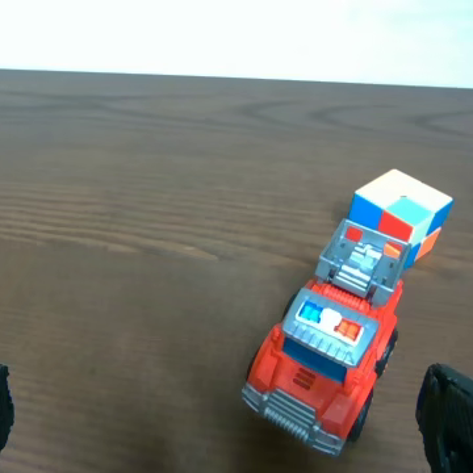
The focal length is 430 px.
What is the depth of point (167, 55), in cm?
58.3
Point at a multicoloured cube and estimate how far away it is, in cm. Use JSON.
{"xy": [398, 205], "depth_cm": 29.4}
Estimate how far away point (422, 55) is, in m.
0.54
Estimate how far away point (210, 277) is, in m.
0.32
